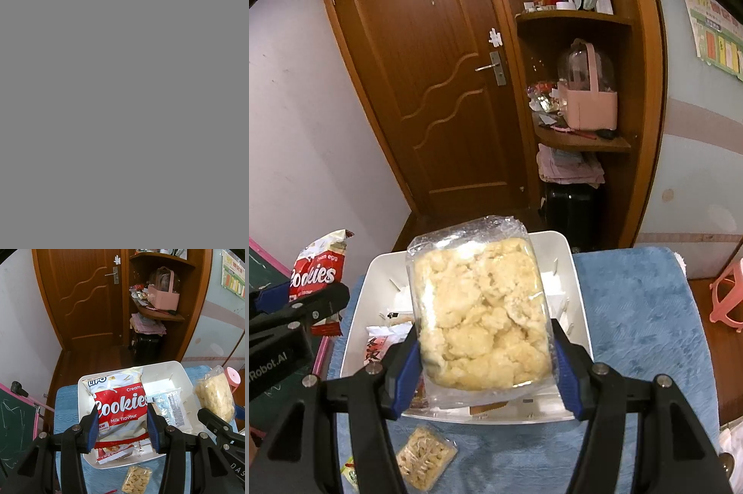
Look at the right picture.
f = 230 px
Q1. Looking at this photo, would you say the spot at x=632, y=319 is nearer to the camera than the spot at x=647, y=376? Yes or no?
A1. No

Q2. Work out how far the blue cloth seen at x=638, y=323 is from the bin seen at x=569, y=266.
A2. ~14.7 centimetres

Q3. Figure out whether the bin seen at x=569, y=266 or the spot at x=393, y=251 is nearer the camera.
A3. The bin seen at x=569, y=266 sits closer.

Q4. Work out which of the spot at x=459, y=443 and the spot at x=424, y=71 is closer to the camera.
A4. I'd say the spot at x=459, y=443.

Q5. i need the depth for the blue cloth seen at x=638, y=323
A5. It's about 28.8 centimetres away.

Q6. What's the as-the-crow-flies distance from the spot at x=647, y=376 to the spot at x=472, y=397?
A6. Best guess: 28.7 centimetres.

